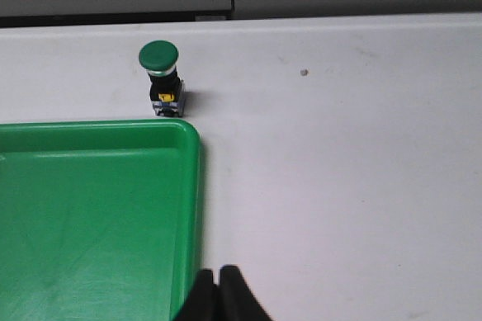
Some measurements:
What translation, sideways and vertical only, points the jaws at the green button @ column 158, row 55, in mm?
left 57 mm and up 54 mm
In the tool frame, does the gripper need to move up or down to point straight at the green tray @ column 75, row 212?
down
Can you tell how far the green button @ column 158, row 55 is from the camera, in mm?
around 392 mm
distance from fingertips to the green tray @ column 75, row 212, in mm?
around 319 mm
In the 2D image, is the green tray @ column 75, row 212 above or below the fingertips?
above
